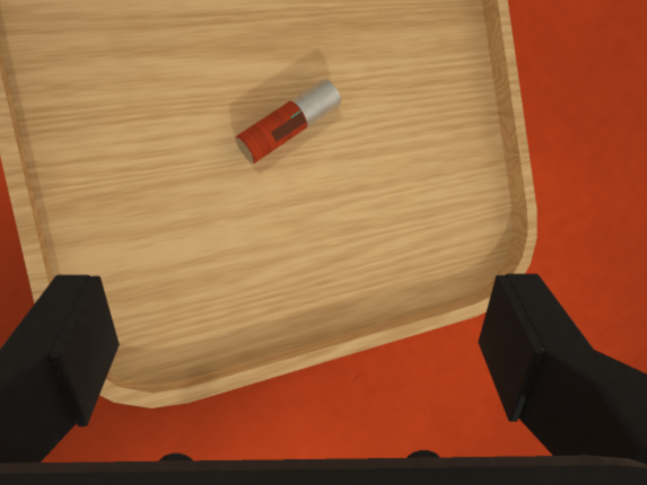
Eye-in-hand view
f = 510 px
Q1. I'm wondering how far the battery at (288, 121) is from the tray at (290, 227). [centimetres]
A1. 5 cm

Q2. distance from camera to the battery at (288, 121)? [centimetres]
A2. 22 cm

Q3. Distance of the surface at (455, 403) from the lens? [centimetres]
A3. 28 cm

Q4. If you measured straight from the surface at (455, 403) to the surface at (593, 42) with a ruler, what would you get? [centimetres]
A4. 22 cm

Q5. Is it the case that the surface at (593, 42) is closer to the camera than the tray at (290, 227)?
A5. no

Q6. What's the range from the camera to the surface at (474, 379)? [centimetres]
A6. 28 cm

